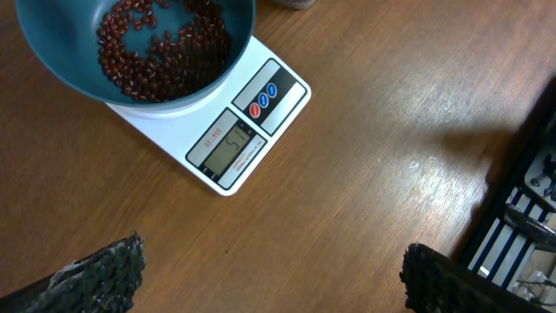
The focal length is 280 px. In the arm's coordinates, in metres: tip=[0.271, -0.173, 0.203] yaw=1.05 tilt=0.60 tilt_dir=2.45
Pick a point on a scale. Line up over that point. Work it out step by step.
Scale: at (219, 133)
Where the gripper would land: (253, 215)
Offset right in the image ≈ -0.037 m
Offset up in the image ≈ 0.083 m
Image right, in the arm's axes = (cos(yaw), sin(yaw)) = (cos(1.05), sin(1.05)) = (0.498, 0.867)
Image up, in the arm's axes = (-sin(yaw), cos(yaw)) = (-0.867, 0.498)
Move = offset right × image right + offset up × image up = -0.037 × (0.498, 0.867) + 0.083 × (-0.867, 0.498) = (-0.090, 0.009) m
Target = tip + move = (0.271, -0.173) + (-0.090, 0.009) = (0.181, -0.164) m
Length of the move = √((-0.090)² + 0.009²) = 0.090 m
Lined up before moving (within 0.02 m)? 0.090 ≥ 0.02, so no
